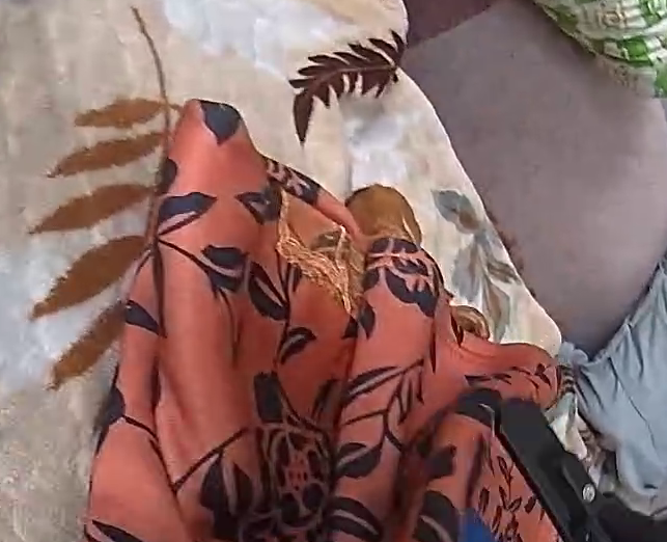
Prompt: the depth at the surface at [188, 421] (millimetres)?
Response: About 191 mm from the camera.

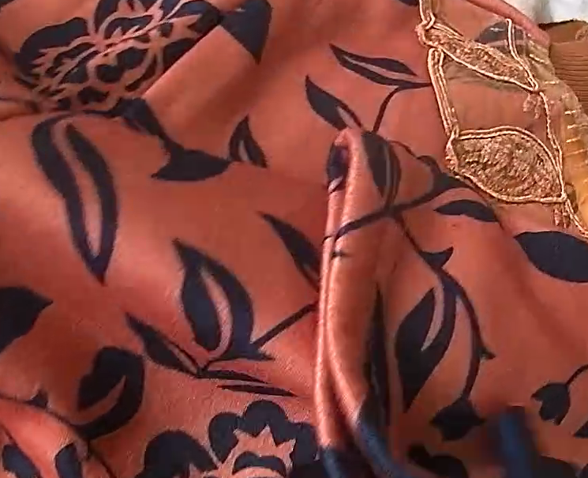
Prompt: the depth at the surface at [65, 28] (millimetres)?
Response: About 150 mm from the camera.

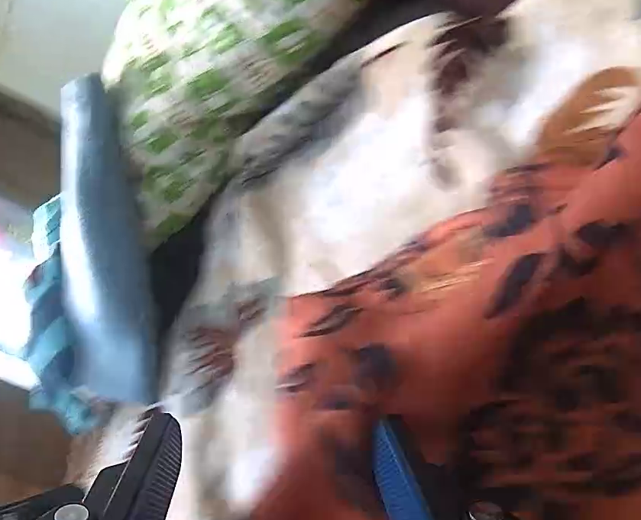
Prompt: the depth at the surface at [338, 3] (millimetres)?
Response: About 334 mm from the camera.

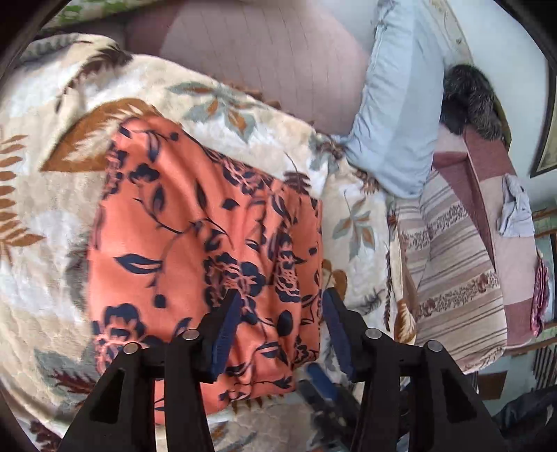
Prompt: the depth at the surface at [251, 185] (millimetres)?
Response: About 234 mm from the camera.

